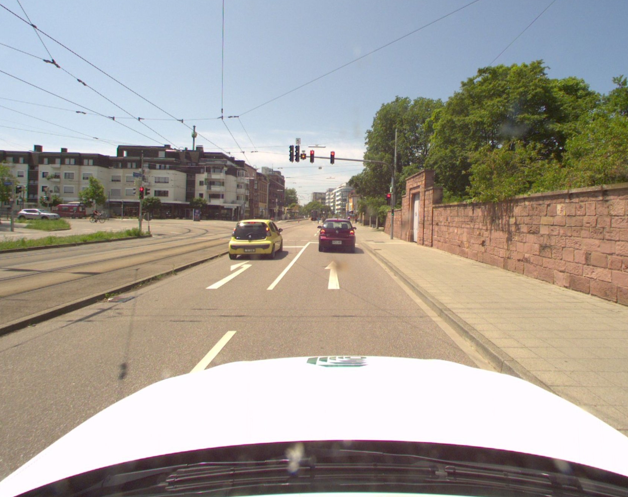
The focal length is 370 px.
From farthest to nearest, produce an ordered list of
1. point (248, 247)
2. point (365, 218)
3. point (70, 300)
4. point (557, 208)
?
1. point (365, 218)
2. point (248, 247)
3. point (557, 208)
4. point (70, 300)

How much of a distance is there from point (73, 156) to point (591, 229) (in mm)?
86257

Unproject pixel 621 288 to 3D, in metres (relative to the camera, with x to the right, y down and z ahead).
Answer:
(4.97, 0.63, 5.73)

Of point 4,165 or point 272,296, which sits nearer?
point 272,296

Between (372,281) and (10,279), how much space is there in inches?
318

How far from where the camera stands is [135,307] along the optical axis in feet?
21.5

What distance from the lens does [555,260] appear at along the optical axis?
24.6ft

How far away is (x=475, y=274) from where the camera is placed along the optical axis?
893cm

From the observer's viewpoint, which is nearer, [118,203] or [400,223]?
[400,223]

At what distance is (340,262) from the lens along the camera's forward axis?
12293 millimetres

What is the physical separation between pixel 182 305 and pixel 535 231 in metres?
7.69

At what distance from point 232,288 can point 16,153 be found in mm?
89249

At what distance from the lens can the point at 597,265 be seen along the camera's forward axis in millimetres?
6279

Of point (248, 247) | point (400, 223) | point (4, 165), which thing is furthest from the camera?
point (4, 165)

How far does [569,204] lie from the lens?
6970mm

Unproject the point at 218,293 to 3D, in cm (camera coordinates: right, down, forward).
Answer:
(-189, 87, 759)

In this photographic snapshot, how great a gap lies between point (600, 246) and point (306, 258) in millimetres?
9026

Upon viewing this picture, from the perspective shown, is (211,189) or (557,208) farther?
(211,189)

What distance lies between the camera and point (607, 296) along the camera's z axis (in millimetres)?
6075

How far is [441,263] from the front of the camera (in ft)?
35.8

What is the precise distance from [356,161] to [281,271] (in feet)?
53.2

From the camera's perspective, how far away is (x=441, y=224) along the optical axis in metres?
15.6

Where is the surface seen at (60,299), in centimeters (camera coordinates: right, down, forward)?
(-441, 86, 676)
